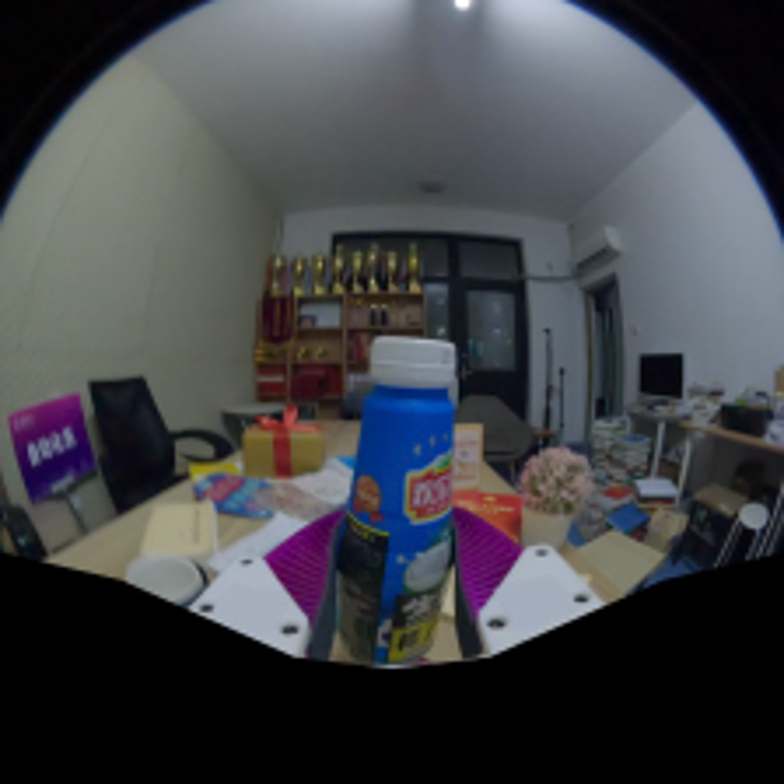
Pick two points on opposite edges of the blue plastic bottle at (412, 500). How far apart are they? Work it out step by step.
Actual span ≈ 3.5 cm
Endpoints: (353, 499), (451, 502)
Apparent span = √((451 - 353)² + (502 - 499)²) = 98 px
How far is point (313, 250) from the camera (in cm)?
328.3
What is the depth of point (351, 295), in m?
3.095
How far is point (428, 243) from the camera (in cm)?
332.0
